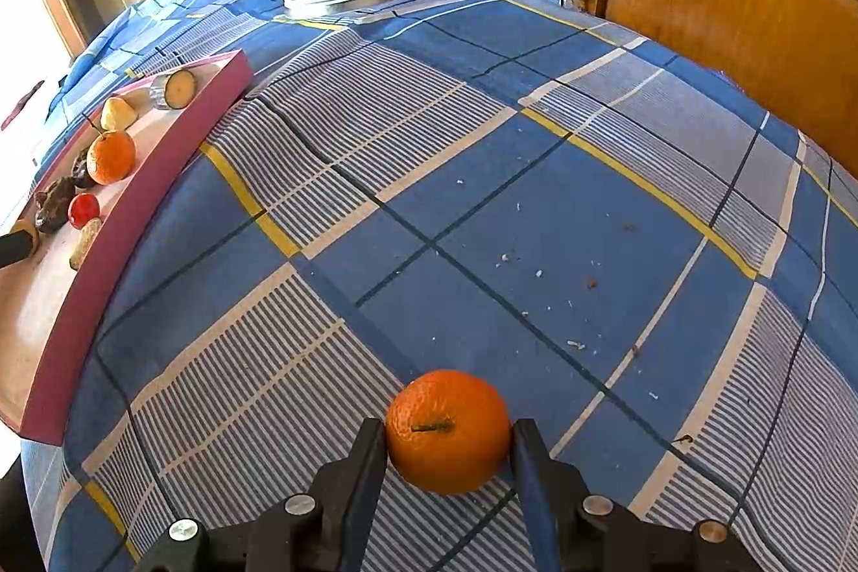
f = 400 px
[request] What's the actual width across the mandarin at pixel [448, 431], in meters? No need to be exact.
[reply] 0.04 meters.
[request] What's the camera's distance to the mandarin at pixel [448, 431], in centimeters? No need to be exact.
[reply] 11 centimeters.
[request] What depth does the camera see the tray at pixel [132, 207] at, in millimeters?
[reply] 168 millimeters.
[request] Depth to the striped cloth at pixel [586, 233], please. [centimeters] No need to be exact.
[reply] 18 centimeters.
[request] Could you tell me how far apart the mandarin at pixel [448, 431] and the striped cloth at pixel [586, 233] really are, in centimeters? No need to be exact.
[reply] 12 centimeters.
